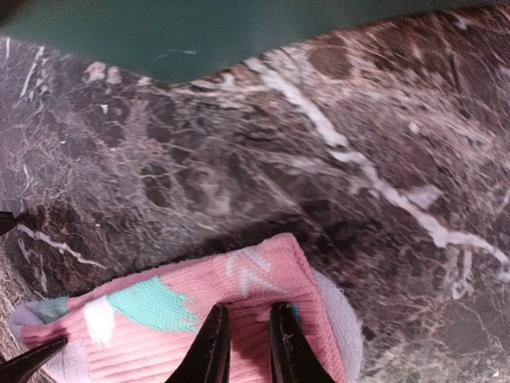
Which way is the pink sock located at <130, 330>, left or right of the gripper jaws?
My answer: left.

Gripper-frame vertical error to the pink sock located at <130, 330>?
Approximately 1.0 centimeters down.

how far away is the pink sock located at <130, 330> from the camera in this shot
That's 10.0 centimeters.

